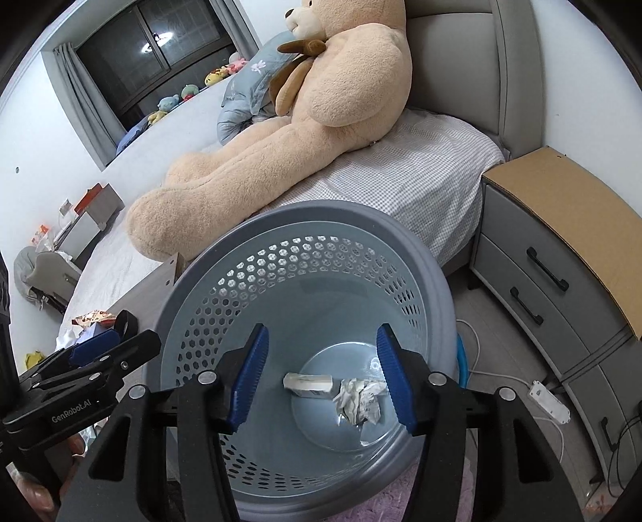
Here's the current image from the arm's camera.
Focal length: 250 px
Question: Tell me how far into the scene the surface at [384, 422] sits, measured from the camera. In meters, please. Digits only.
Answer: 0.300

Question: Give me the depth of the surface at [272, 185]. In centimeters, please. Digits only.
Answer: 48.1

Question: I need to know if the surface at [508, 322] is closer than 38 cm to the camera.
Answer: No

